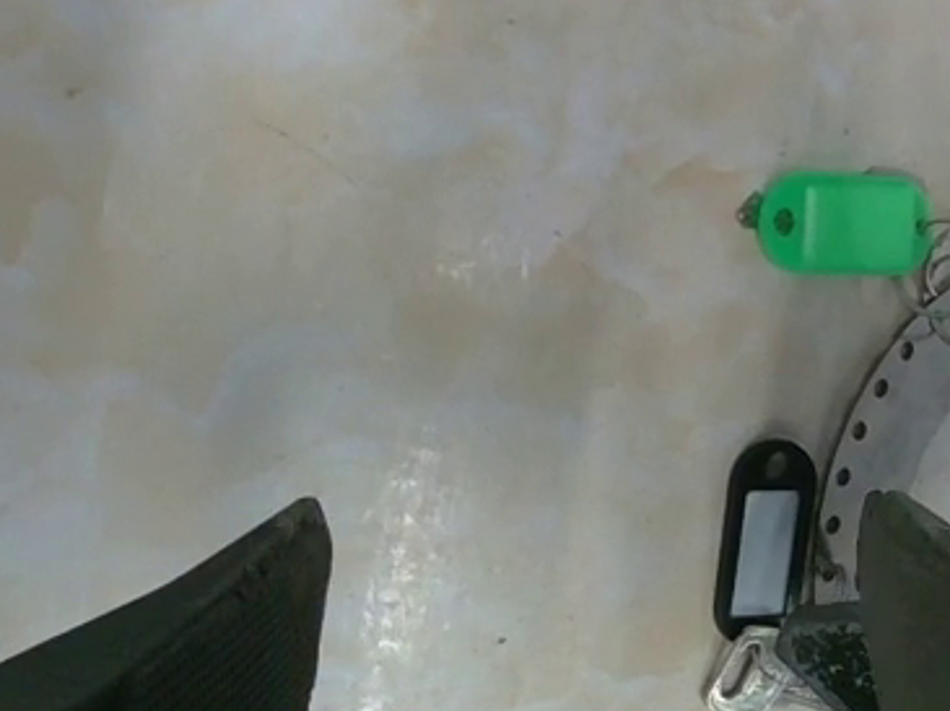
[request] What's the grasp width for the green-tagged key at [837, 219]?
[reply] Roughly 2.2 cm.
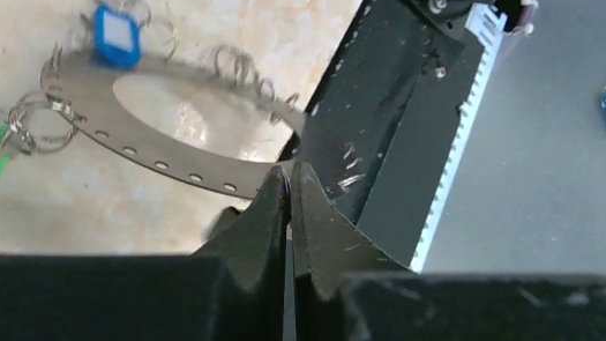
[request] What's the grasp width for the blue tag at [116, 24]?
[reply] Roughly 2.1 cm.
